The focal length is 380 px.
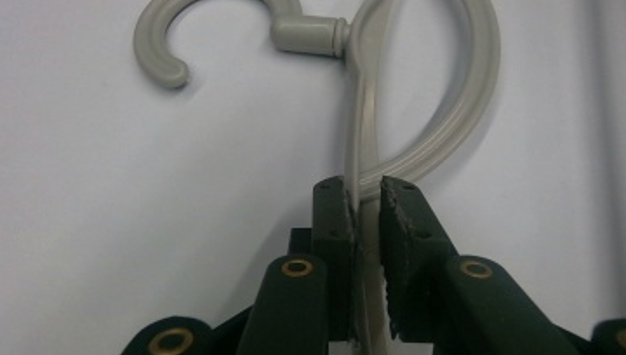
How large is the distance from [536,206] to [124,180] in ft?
0.465

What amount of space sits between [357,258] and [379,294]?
1.0 centimetres

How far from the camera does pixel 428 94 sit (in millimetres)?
127

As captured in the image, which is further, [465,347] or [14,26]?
[14,26]

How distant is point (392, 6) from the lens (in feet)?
0.490

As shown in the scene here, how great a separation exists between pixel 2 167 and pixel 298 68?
114mm

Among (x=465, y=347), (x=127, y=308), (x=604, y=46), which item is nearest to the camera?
(x=465, y=347)

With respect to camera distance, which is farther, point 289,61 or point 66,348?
point 289,61

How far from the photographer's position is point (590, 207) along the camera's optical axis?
0.121 m

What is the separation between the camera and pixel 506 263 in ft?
0.378

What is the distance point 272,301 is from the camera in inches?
2.47

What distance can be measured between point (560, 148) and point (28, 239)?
0.185 m

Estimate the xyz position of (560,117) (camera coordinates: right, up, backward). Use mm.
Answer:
(91, 22, -134)

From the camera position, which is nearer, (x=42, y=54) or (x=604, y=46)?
(x=604, y=46)

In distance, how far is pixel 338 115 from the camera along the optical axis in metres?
0.133

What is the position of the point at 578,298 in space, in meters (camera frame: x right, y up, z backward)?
(0.081, -0.037, -0.110)

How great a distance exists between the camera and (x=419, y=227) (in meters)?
0.079

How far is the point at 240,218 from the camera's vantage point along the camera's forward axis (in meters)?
0.127

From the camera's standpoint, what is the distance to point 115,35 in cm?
16.4

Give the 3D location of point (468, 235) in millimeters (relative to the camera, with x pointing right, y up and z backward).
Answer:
(51, -19, -120)

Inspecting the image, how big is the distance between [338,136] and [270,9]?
0.231 feet

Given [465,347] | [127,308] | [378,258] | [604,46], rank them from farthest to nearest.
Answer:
[604,46] → [127,308] → [378,258] → [465,347]

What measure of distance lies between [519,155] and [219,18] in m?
0.132
